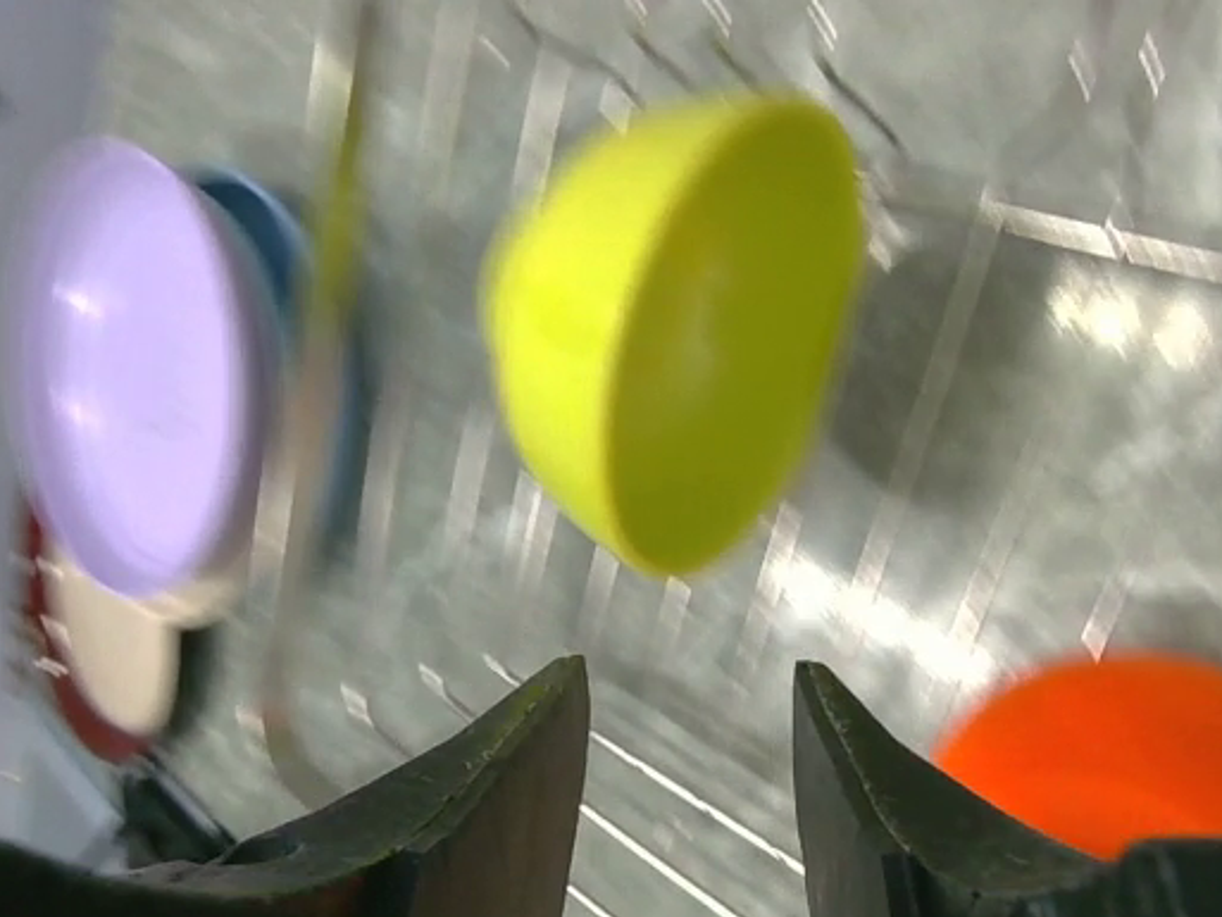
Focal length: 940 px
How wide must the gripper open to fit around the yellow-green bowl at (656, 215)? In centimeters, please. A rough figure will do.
Approximately 9 cm
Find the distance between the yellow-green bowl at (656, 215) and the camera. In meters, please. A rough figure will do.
Approximately 0.16 m
